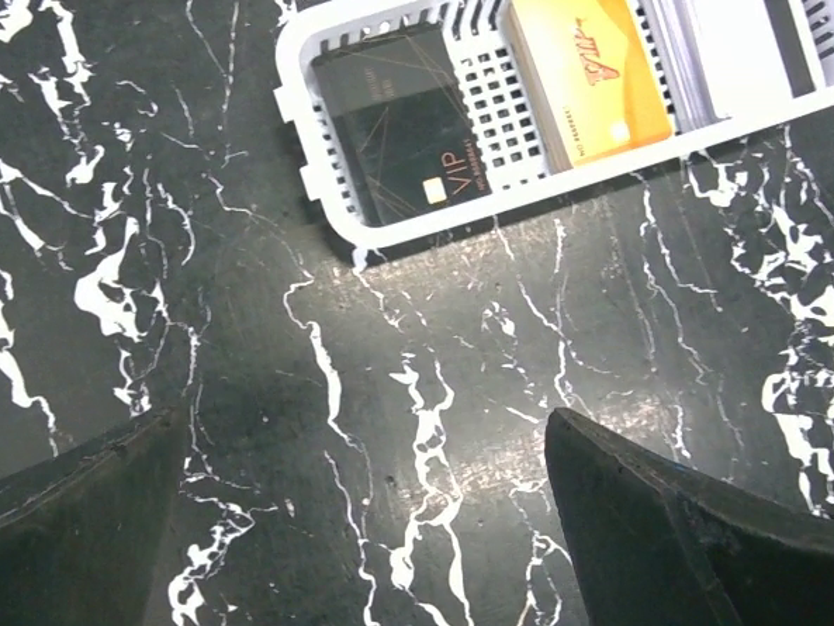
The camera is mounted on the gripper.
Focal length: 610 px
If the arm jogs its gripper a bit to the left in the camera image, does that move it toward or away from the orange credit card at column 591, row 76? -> away from
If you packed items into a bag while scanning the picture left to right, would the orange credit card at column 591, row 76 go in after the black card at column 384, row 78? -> yes
